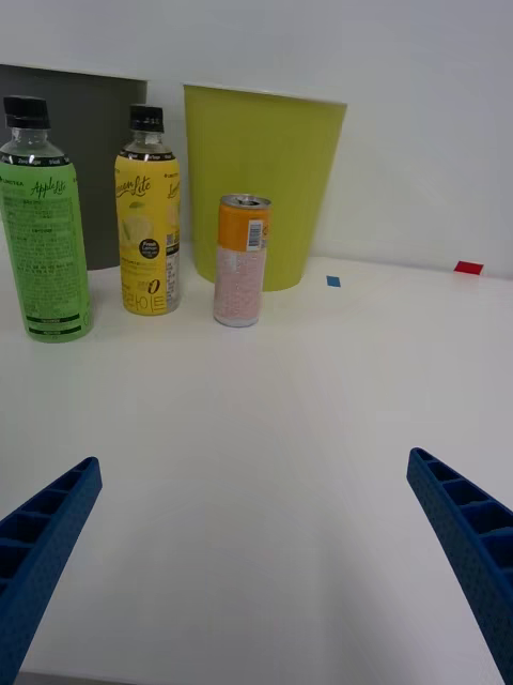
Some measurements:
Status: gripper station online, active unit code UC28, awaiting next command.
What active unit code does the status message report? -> UC28
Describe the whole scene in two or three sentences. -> Drinks in bottles and a slim can stand on a white surface in front of a dark grey container and a yellow-green one. Small blue and red pieces lie farther to the right near a pale wall. The blue fingers of a gripper reach in from the left and right edges.
Order the green bottle at (44, 230) and the light green bin at (263, 183) by distance to the camera: which is closest? -> green bottle
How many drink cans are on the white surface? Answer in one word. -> One
Is the camera closer to pixel (373, 424) than to pixel (32, 647)? Reply YES or NO. -> NO.
